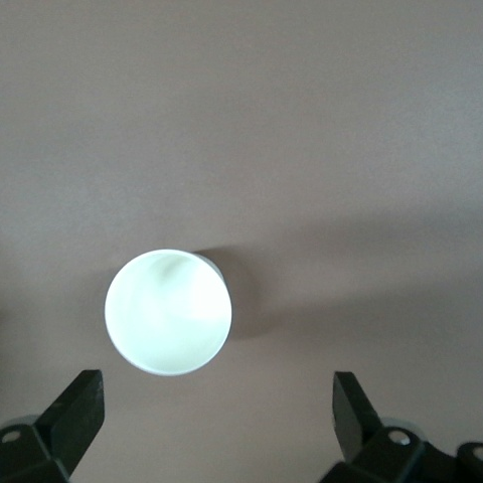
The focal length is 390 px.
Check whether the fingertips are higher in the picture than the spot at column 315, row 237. No
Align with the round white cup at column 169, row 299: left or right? Left
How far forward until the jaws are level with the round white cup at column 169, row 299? 6 in
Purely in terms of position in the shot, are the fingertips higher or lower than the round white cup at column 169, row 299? Lower
